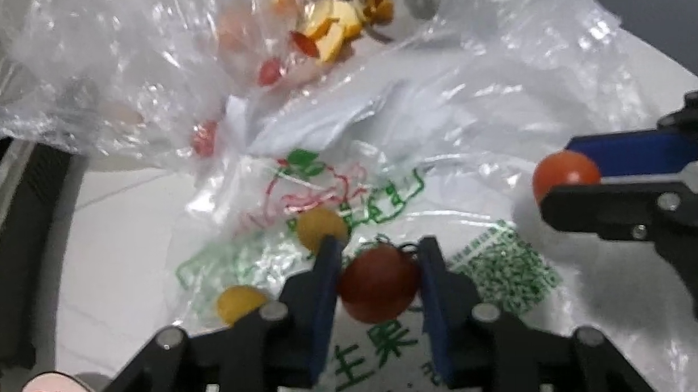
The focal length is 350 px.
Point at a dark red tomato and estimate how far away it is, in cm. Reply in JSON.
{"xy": [379, 285], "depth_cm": 10.6}
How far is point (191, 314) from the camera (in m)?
0.157
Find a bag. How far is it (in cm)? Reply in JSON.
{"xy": [492, 248], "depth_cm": 17.1}
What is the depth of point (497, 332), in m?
0.068
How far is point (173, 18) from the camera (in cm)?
21.2
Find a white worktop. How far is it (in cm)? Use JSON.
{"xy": [118, 248], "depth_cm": 21.0}
